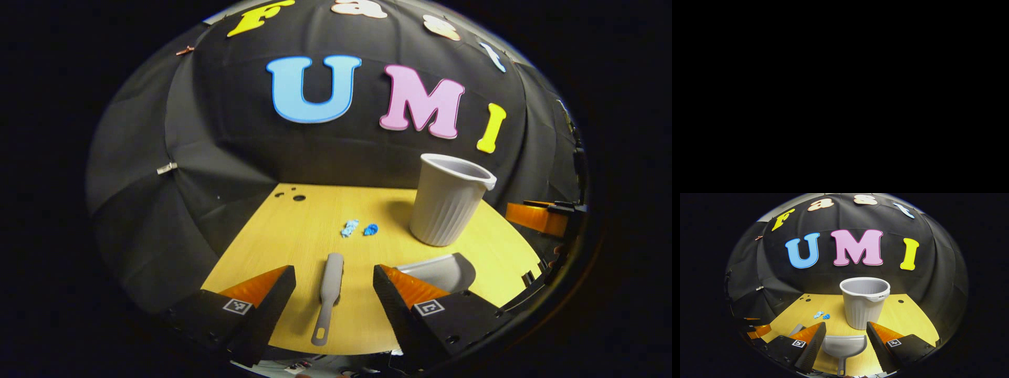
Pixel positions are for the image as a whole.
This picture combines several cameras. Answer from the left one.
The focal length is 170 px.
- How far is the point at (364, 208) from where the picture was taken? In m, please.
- roughly 0.623 meters
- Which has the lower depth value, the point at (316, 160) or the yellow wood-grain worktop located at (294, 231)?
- the yellow wood-grain worktop located at (294, 231)
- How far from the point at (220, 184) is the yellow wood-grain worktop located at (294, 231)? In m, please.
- roughly 0.438 meters
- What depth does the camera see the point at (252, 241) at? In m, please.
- roughly 0.427 meters
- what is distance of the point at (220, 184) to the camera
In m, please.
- roughly 0.614 meters
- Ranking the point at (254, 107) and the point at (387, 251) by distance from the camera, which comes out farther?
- the point at (254, 107)
